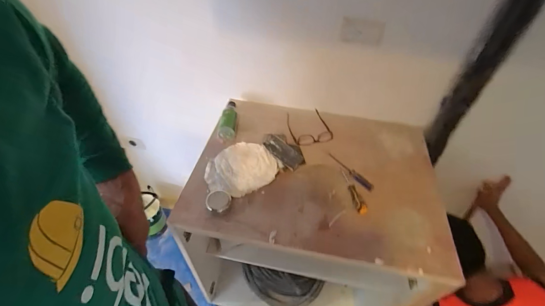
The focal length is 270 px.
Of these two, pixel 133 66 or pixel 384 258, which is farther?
pixel 133 66

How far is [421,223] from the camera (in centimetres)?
72.6

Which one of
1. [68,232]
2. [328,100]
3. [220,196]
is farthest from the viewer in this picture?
[328,100]

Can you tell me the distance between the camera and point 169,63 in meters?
0.900

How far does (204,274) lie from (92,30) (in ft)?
3.435

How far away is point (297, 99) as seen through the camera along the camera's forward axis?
39.23 inches

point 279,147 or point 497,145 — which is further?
point 497,145

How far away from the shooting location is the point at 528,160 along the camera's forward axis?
102.3 centimetres

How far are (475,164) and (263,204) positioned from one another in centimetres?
99.2

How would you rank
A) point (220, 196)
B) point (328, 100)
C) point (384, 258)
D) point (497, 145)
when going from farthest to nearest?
point (497, 145) > point (328, 100) > point (220, 196) > point (384, 258)

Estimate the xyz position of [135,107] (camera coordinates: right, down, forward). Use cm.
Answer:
(-54.7, -18.0, 105.9)

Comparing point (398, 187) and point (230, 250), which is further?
point (230, 250)

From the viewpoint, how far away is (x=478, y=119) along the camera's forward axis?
1.048 metres

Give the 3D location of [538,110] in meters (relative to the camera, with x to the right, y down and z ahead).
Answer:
(0.925, -0.149, 0.924)

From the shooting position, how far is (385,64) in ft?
2.622

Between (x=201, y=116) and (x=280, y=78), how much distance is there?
38.8 cm

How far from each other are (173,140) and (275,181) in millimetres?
601

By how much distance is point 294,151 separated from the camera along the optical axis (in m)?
0.861

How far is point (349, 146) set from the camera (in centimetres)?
91.1

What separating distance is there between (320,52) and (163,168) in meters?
0.871

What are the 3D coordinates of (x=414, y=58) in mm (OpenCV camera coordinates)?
(417, -278, 779)

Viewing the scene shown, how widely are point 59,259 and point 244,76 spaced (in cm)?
82.2

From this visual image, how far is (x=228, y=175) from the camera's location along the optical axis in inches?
30.79
